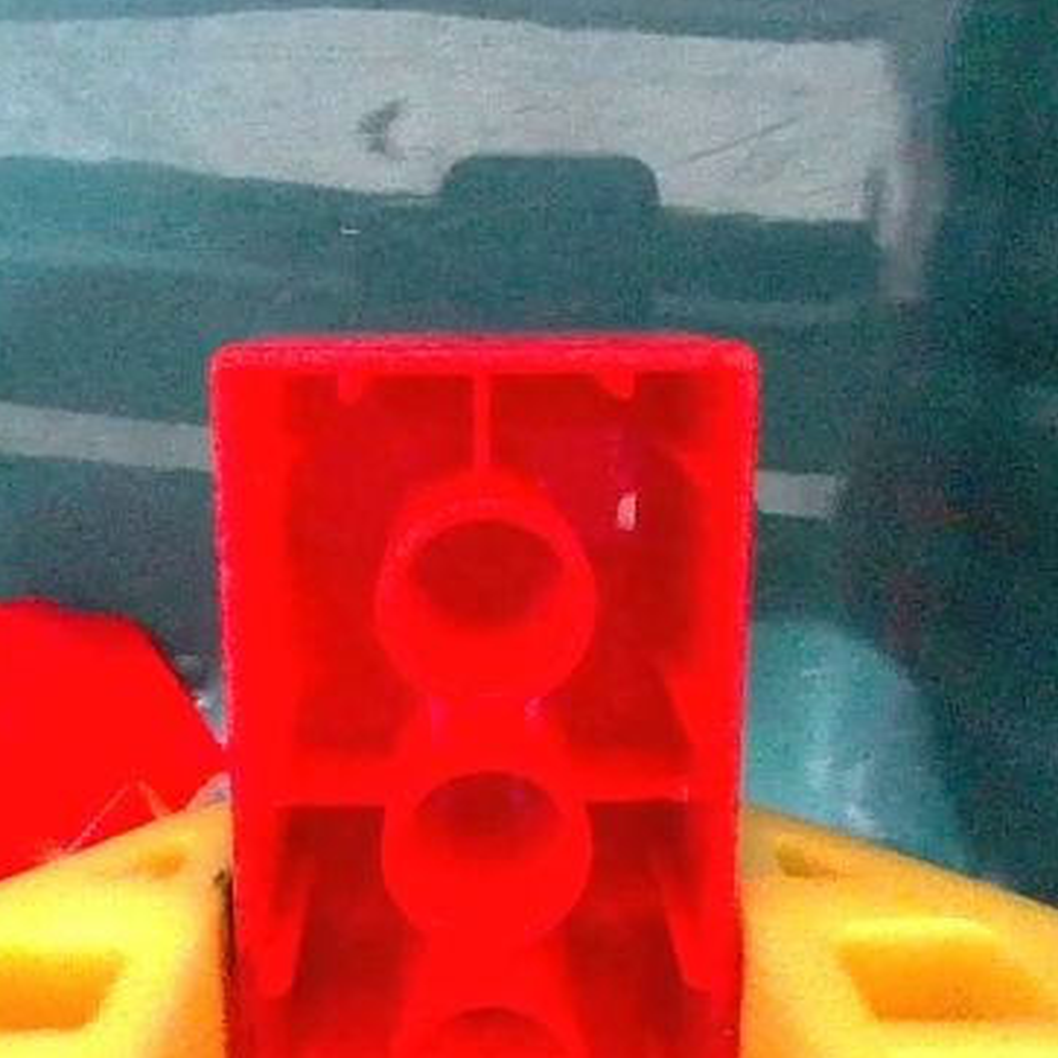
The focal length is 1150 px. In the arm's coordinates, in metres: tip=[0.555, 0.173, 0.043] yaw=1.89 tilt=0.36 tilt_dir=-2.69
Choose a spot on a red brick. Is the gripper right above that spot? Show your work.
Red brick: at (479, 680)
Where the gripper would land: (486, 862)
Offset right in the image ≈ 0.000 m
Offset up in the image ≈ 0.020 m
Image right, in the arm's axes = (cos(yaw), sin(yaw)) = (cos(1.89), sin(1.89)) = (-0.314, 0.949)
Image up, in the arm's axes = (-sin(yaw), cos(yaw)) = (-0.949, -0.314)
Move = offset right × image right + offset up × image up = 0.000 × (-0.314, 0.949) + 0.020 × (-0.949, -0.314) = (-0.019, -0.006) m
New position = tip + move = (0.555, 0.173) + (-0.019, -0.006) = (0.536, 0.167) m
Length of the move = √((-0.019)² + (-0.006)²) = 0.01992 m
Lined up (within 0.02 m)? 0.01992 < 0.02, so yes
